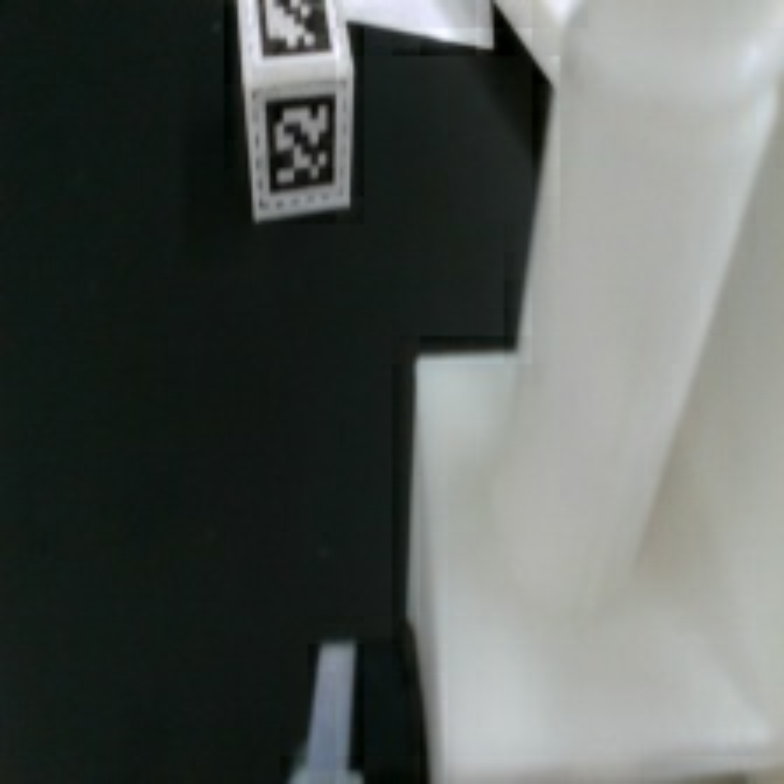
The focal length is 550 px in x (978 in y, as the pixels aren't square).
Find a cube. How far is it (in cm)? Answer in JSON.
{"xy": [299, 68], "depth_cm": 15.4}
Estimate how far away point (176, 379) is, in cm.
15.1
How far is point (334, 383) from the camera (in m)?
0.157
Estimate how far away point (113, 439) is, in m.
0.143
